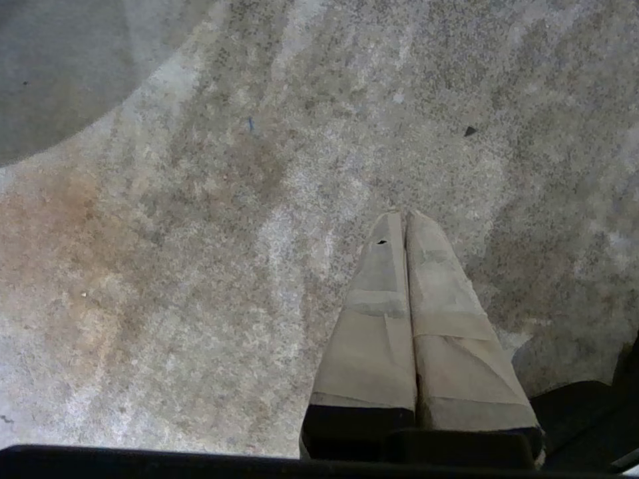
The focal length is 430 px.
Query: Looking at this photo, what's the depth of the spot at 314,271? Answer in m. Digits only.
Result: 0.53
Query: As seen in the photo, which lies farther from the camera: the spot at 196,386 or the spot at 440,138?
Result: spot at 196,386
Query: How far is it from the spot at 559,307 over to the spot at 289,284? Answer in m. Digits only.
Result: 0.33
Query: Depth to the spot at 289,284, please. Answer in m. Digits only.
Result: 0.54
Query: Please verify whether the lens is less than 0.8 m from the spot at 122,136. Reply YES or NO.
Result: YES
Query: In this picture, how far from the camera is the spot at 559,307? Answer in m. Digits only.
Result: 0.50
Query: Kindly provide the distance between the spot at 122,136 and the spot at 440,138. Answer in m. Digits only.
Result: 0.38
